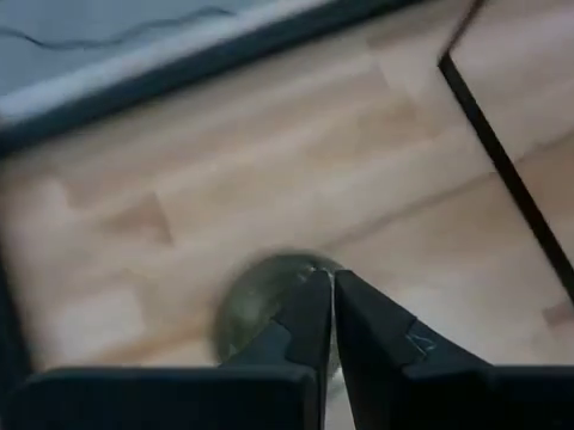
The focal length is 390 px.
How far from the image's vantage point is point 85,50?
27.8 cm

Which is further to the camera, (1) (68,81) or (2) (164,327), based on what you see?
(1) (68,81)

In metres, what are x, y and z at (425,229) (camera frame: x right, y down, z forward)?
(0.091, 0.010, 0.252)

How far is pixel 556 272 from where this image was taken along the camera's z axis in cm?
24.4

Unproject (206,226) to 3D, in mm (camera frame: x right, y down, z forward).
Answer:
(-53, 8, 258)

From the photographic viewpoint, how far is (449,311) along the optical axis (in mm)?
242

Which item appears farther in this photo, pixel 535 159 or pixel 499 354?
pixel 535 159

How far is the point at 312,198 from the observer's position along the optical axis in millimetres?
257

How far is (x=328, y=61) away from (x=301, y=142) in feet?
0.211

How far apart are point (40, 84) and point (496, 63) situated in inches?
12.71

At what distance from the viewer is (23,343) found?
245 millimetres

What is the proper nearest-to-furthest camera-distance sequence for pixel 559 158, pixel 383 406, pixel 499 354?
pixel 383 406, pixel 499 354, pixel 559 158

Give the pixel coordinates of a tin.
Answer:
(252, 317)

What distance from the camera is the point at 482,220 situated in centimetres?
25.2

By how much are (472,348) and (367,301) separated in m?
0.195

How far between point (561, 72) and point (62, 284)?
375 millimetres

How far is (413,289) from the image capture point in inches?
9.66

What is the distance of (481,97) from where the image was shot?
269 mm
